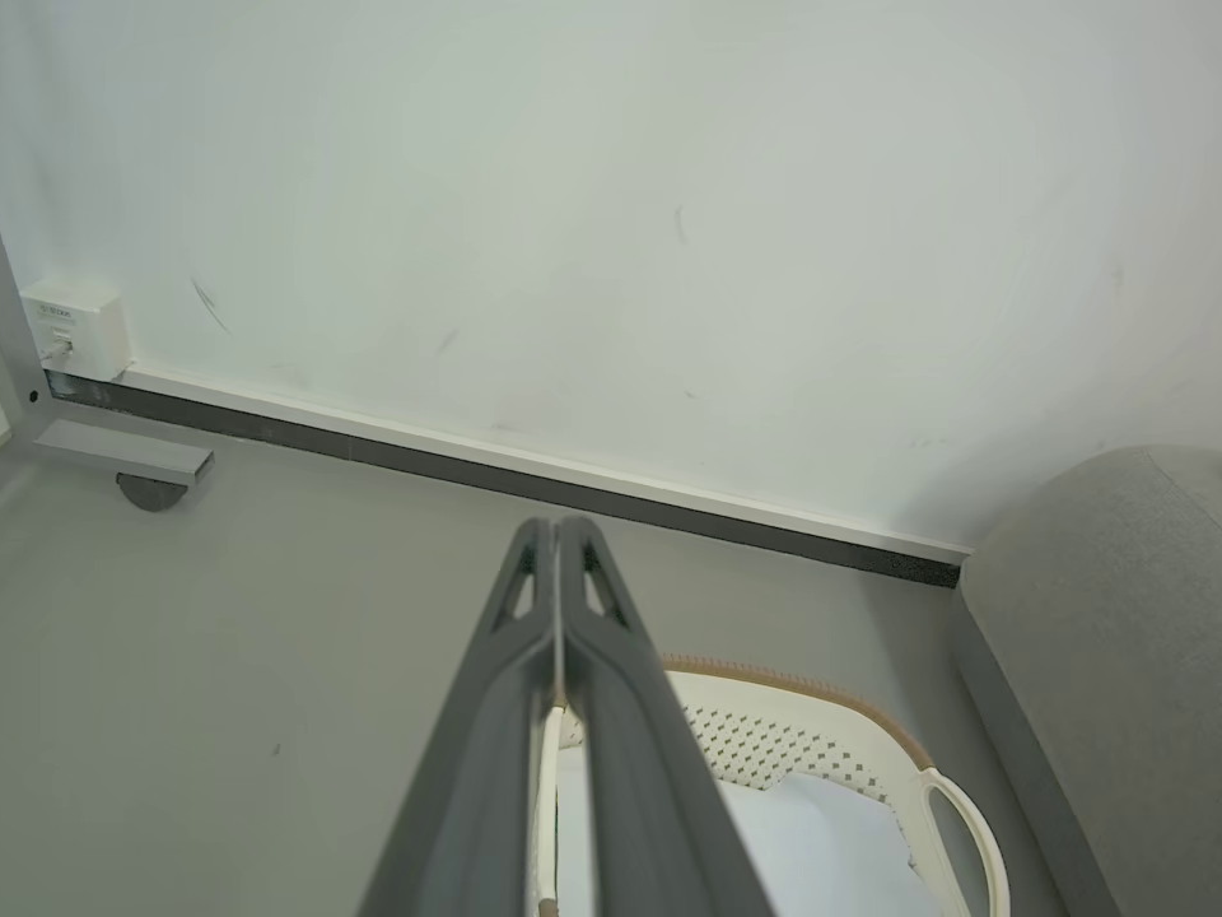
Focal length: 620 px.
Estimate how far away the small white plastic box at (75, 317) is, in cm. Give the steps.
Physical size ≈ 11.1 cm
Edge pixels: (66, 278), (89, 379)
Size in the image = √((89 − 66)² + (379 − 278)²) = 104 px
Depth = focal length × physical size / size in the image = 620 × 11.1 / 104 = 66.2 cm
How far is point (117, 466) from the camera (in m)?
0.626
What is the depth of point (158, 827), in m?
0.452
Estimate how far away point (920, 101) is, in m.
0.514
